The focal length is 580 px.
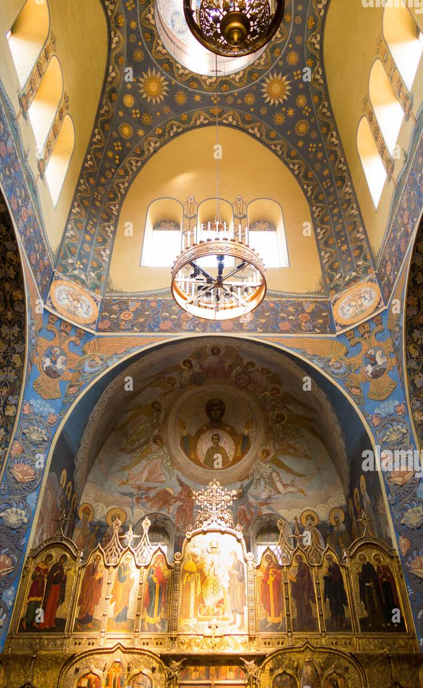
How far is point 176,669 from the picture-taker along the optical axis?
25.7 ft

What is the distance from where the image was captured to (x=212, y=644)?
807 cm

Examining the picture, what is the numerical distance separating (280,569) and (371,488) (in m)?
1.93

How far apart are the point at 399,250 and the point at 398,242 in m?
0.13

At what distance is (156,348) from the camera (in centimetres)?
1047

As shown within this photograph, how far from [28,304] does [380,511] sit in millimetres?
6355

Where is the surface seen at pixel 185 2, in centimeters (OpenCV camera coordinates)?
(-28, -367, 613)

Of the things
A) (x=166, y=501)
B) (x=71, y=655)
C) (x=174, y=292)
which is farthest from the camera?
(x=166, y=501)

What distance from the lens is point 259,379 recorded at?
36.9 ft

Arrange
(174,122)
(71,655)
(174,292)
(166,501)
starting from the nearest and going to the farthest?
(71,655) < (174,292) < (166,501) < (174,122)

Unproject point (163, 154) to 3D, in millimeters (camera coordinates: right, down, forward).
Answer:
(-1081, -4234, 12799)

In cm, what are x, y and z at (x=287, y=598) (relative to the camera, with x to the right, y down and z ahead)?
(109, 367, 835)

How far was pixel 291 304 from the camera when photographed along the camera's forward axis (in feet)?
35.9

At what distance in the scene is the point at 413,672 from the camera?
24.2 feet

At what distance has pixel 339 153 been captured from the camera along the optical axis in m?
11.9

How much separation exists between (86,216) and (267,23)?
6220mm

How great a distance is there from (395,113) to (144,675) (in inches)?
389

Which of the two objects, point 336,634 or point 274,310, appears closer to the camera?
point 336,634

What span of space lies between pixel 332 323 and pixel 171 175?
5.03m

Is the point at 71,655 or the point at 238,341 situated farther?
the point at 238,341

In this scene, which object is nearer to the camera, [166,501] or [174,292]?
[174,292]

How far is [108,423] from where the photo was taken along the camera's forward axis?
11.1 m

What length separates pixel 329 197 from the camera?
11938mm
